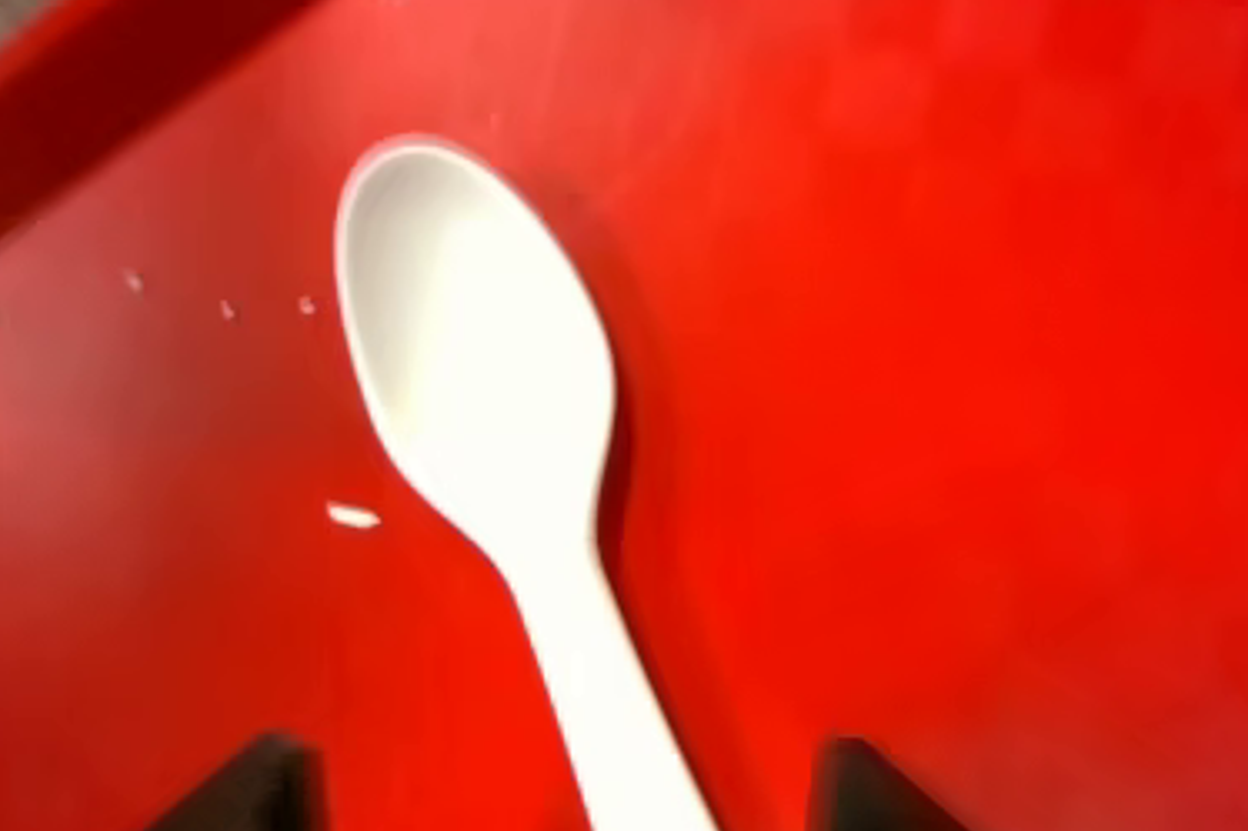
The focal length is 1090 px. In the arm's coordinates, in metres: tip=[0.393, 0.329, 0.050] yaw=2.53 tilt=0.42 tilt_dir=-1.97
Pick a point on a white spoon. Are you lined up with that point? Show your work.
White spoon: pixel (478, 342)
Going straight down, the gripper lands at: (595, 649)
Offset right in the picture ≈ -0.016 m
Offset up in the picture ≈ 0.042 m
Picture right, in the arm's axes = (cos(yaw), sin(yaw)) = (cos(2.53), sin(2.53)) = (-0.819, 0.574)
Picture up, in the arm's axes = (-sin(yaw), cos(yaw)) = (-0.574, -0.819)
Move = offset right · picture right + offset up · picture up = -0.016 · (-0.819, 0.574) + 0.042 · (-0.574, -0.819) = (-0.011, -0.044) m
New position = tip + move = (0.393, 0.329) + (-0.011, -0.044) = (0.382, 0.285) m
Distance to move = √((-0.011)² + (-0.044)²) = 0.045 m
Lined up (within 0.02 m)? 0.045 ≥ 0.02, so no
